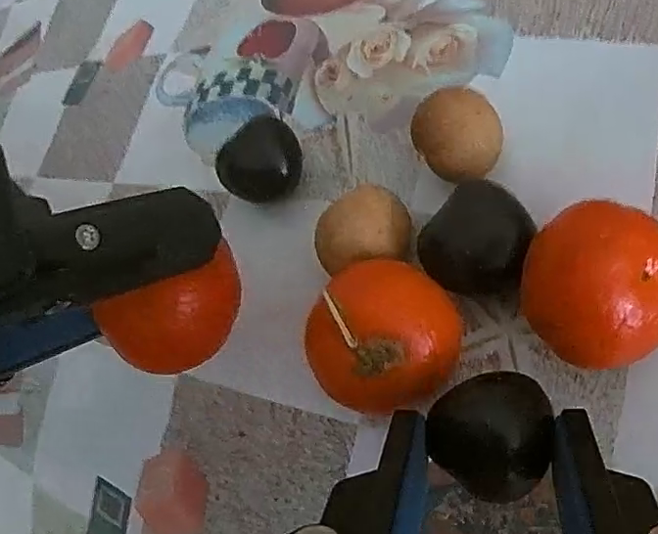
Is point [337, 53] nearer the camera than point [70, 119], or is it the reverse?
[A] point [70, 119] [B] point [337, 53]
B
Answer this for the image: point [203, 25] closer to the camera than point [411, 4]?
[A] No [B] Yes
A
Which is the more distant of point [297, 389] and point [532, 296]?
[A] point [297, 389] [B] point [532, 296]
A
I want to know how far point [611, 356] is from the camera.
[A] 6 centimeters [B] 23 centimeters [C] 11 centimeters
C
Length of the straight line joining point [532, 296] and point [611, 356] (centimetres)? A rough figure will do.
2 centimeters
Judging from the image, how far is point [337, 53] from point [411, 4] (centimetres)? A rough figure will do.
3 centimeters
